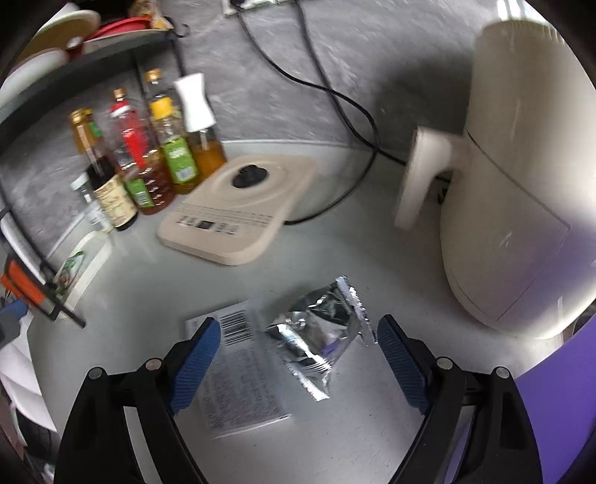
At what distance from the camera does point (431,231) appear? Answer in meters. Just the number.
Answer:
0.250
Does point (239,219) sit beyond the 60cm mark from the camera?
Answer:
No.
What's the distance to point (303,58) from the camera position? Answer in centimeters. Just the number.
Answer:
23.8
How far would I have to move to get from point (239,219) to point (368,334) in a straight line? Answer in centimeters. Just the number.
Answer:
18.8
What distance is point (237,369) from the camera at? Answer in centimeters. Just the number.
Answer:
15.1
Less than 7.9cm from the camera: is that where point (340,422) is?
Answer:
No.
